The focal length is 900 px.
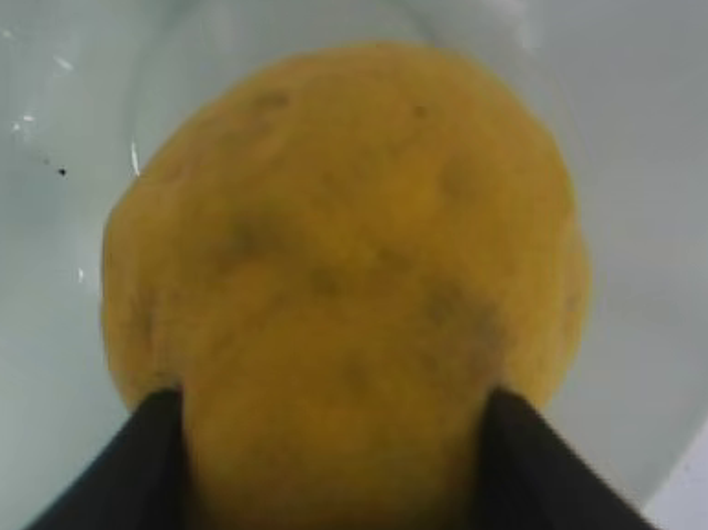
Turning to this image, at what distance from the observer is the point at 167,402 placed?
0.113 metres

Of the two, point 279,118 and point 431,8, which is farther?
point 431,8

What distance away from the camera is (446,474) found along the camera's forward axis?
10.2cm

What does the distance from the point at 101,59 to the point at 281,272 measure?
5.54 inches

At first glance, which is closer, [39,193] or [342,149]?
[342,149]

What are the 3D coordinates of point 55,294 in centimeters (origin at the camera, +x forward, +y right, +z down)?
(21.9, -7.3, 0.7)

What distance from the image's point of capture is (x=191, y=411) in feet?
0.332

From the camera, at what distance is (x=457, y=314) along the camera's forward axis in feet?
0.358

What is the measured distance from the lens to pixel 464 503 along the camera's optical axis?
0.347 feet

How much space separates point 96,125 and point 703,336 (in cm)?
18.3

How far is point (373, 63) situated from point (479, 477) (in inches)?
2.20

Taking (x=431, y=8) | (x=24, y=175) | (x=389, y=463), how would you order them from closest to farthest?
(x=389, y=463), (x=24, y=175), (x=431, y=8)

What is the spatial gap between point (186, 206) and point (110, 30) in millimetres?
126

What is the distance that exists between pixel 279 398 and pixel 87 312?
142 mm

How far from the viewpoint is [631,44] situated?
0.770ft

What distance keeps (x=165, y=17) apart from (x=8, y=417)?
108 mm

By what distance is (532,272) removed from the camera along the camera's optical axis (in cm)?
12.2

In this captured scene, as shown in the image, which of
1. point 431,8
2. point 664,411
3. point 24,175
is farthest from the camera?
point 664,411

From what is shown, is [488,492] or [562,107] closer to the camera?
[488,492]

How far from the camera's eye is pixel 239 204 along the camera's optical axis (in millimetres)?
109

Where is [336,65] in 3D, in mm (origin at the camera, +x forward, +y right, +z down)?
(122, -2, -27)

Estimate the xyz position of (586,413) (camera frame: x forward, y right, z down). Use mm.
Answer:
(264, 66, 42)

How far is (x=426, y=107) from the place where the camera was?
11.8 centimetres
